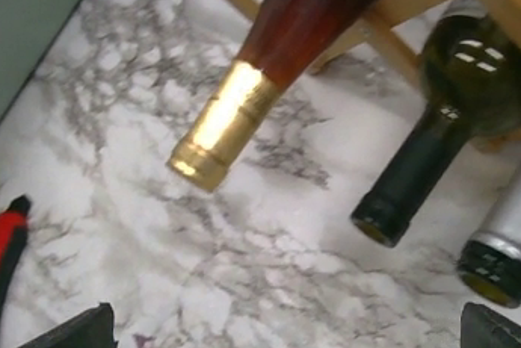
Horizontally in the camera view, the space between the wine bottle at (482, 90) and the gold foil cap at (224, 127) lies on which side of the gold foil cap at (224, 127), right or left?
Right

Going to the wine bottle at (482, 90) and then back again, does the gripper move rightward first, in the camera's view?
Yes

